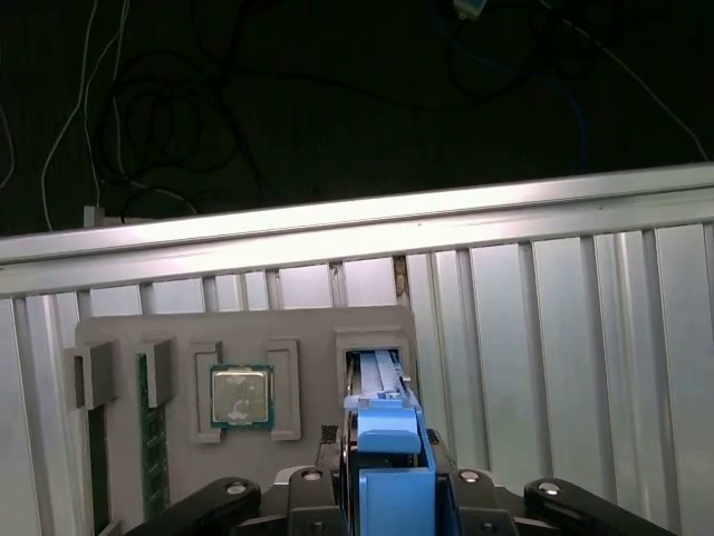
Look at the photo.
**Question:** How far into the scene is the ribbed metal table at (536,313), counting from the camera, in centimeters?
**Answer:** 28.1 cm, roughly.

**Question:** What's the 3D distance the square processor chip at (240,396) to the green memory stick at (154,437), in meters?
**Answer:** approx 0.056 m

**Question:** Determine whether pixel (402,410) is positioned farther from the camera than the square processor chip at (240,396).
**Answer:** No.

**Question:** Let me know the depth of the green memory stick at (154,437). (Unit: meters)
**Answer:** 0.257 m.

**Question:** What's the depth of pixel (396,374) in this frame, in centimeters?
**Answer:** Pixel (396,374) sits about 19.0 cm away.

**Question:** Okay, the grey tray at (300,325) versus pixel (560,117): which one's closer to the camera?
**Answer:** The grey tray at (300,325) is the nearer one.

